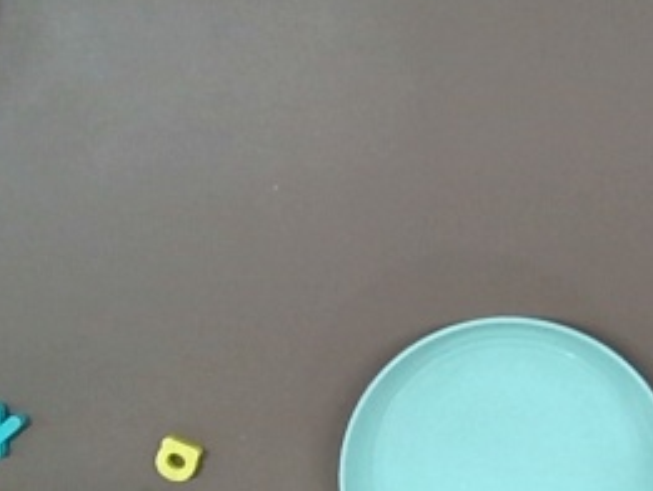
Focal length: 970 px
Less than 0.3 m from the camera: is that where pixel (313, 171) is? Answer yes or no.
no
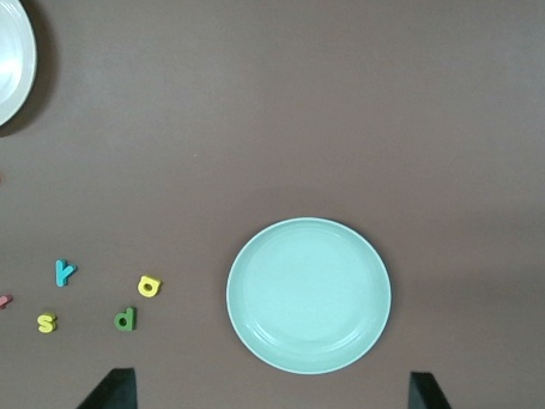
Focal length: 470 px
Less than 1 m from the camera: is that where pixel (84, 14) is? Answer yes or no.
yes
